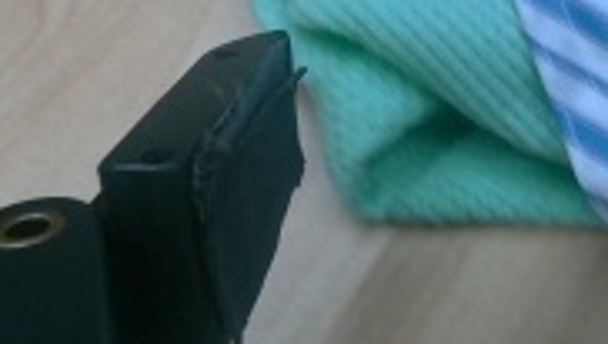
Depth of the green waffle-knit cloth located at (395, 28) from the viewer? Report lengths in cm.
~10.6 centimetres
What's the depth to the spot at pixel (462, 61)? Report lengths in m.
~0.103 metres
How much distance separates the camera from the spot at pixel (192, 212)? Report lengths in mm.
~75 millimetres
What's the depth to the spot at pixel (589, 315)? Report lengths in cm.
~11.7 centimetres
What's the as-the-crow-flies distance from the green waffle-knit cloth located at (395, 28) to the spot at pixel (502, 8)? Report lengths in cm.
~1.6 centimetres
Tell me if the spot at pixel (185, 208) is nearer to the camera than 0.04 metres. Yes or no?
no
